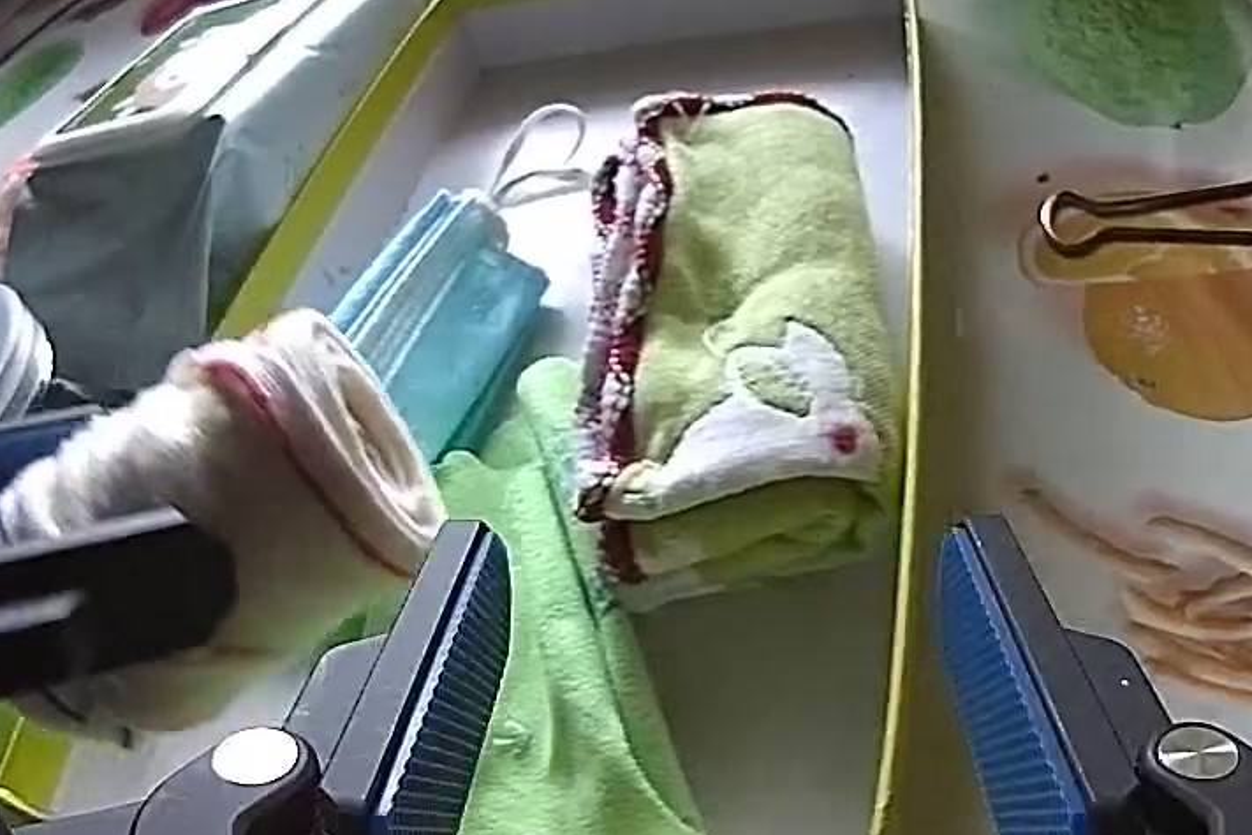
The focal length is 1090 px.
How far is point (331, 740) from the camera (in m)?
0.08
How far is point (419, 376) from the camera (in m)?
0.21
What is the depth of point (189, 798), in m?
0.07
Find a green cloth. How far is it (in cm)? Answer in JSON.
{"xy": [763, 464], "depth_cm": 15.9}
